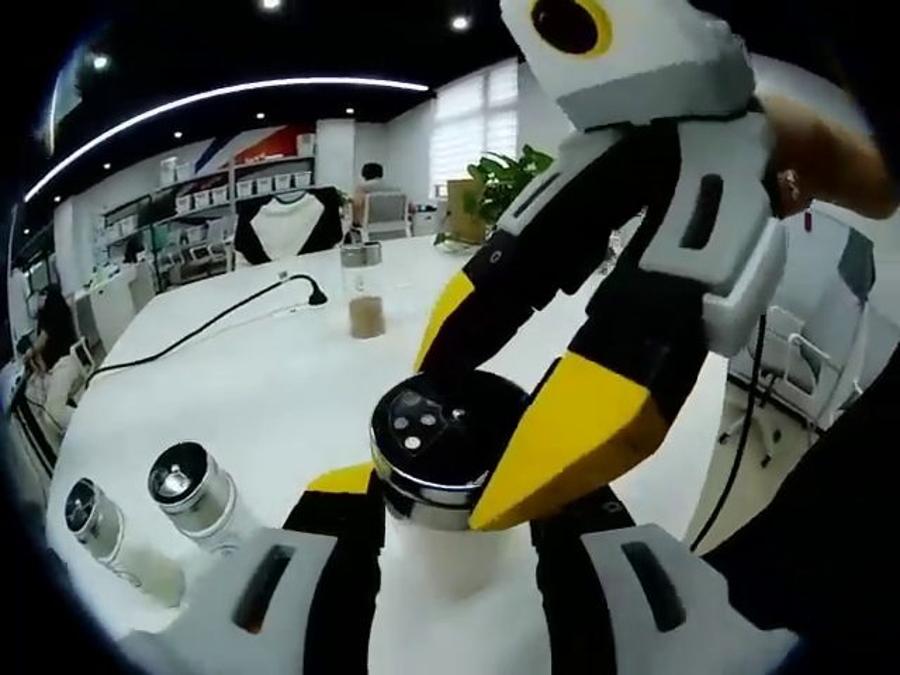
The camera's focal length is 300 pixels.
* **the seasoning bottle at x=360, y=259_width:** 0.048 m.
